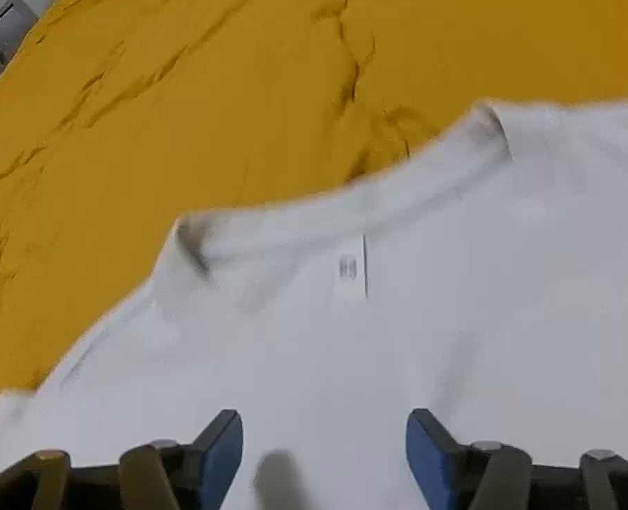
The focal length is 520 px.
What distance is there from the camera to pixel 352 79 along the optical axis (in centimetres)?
30.8

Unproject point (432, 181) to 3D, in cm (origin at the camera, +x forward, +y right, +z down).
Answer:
(22.3, 5.1, -3.3)

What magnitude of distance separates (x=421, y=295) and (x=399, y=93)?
0.445ft

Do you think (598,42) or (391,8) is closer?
(598,42)

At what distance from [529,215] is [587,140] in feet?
0.152

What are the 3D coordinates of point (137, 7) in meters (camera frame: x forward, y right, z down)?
(0.786, -0.301, -0.424)

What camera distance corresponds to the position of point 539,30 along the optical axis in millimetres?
257

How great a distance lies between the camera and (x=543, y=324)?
0.161 m

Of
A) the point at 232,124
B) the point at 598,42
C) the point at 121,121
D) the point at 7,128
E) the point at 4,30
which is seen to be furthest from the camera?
the point at 4,30

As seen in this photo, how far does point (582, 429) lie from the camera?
134 millimetres

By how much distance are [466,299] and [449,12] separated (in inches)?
8.66

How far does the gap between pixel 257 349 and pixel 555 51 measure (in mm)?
211

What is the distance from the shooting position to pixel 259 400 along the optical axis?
0.649 feet

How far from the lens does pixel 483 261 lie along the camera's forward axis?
18.7cm

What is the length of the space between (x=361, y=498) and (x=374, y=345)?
56mm

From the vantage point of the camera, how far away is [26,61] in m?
0.946

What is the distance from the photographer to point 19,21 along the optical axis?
1563 mm

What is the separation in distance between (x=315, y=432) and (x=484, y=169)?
0.128 meters

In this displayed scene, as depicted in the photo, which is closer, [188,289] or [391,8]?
[188,289]

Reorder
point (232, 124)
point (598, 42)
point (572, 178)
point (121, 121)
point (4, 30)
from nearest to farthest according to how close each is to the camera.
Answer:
point (572, 178)
point (598, 42)
point (232, 124)
point (121, 121)
point (4, 30)

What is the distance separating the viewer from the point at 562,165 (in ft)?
0.636

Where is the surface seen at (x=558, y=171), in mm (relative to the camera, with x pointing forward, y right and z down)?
(193, 98, -35)

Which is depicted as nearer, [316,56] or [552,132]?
[552,132]
